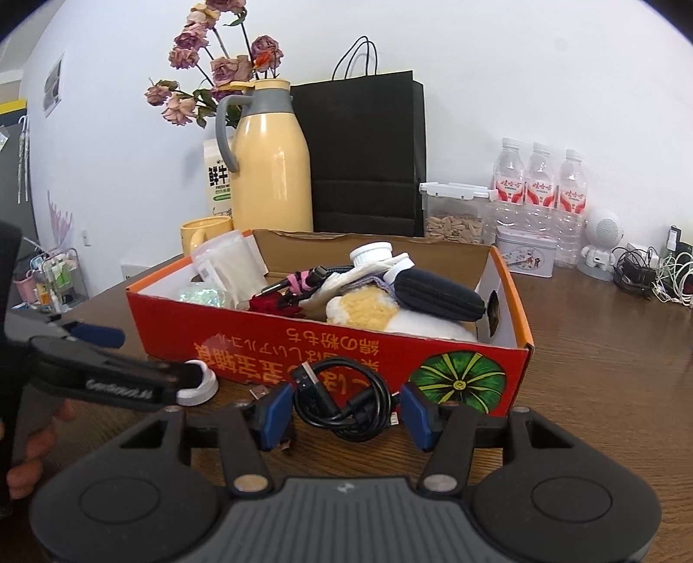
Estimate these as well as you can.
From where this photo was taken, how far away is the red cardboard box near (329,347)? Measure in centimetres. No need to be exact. Around 20 cm.
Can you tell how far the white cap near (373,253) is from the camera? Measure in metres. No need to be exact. Around 0.29 m.
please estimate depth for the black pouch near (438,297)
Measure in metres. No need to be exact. Around 0.23 m.
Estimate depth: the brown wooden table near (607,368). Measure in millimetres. Around 241 mm.
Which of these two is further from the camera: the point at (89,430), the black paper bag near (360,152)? The black paper bag near (360,152).
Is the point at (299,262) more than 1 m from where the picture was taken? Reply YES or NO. NO.
